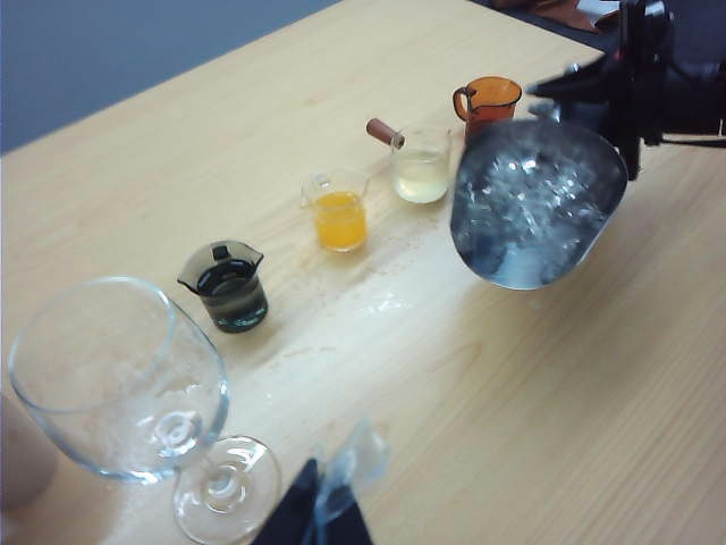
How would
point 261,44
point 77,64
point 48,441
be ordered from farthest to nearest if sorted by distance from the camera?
point 77,64, point 261,44, point 48,441

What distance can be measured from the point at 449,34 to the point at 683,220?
432 millimetres

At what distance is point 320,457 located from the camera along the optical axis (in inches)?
14.76

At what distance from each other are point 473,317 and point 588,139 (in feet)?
0.55

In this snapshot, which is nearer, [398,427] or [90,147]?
[398,427]

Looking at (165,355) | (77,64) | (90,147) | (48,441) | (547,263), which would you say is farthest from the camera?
(77,64)

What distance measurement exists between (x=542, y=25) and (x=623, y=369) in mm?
2116

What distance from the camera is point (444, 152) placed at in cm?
52.4

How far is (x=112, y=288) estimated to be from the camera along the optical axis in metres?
0.23

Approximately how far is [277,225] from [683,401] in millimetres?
386

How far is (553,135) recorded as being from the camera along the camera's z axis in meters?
0.40

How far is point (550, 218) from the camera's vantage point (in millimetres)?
366

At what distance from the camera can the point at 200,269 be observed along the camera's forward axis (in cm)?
42.6

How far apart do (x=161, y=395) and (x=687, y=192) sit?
20.54 inches

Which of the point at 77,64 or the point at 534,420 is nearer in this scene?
the point at 534,420

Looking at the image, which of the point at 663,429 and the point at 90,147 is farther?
the point at 90,147

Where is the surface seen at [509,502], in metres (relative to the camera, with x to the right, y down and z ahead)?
(0.092, 0.153, 0.346)

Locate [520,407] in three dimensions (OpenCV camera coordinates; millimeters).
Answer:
(111, 100, 388)

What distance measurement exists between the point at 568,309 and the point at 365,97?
15.14 inches

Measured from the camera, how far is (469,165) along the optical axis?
1.290 feet

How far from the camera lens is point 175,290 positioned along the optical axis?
0.48 m

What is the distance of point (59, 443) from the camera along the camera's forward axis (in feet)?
0.70

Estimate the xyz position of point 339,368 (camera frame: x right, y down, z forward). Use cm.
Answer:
(-2.7, 7.7, 41.9)
